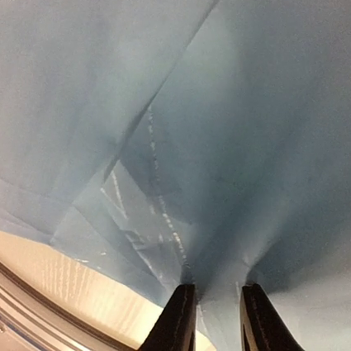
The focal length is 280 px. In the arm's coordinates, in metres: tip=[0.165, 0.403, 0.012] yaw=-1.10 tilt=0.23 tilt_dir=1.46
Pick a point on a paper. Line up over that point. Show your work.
Paper: pixel (289, 103)
Where the gripper would land: (226, 281)
Offset right in the image ≈ 0.017 m
Offset up in the image ≈ 0.067 m
Image right, in the arm's axes = (cos(yaw), sin(yaw)) = (cos(-1.10), sin(-1.10)) = (0.454, -0.891)
Image up, in the arm's axes = (-sin(yaw), cos(yaw)) = (0.891, 0.454)
Move = offset right × image right + offset up × image up = 0.017 × (0.454, -0.891) + 0.067 × (0.891, 0.454) = (0.067, 0.015) m
Goal = tip + move = (0.165, 0.403) + (0.067, 0.015) = (0.232, 0.418) m
Distance to move = √(0.067² + 0.015²) = 0.069 m
Lined up to begin with (within 0.02 m)? 0.069 ≥ 0.02, so no
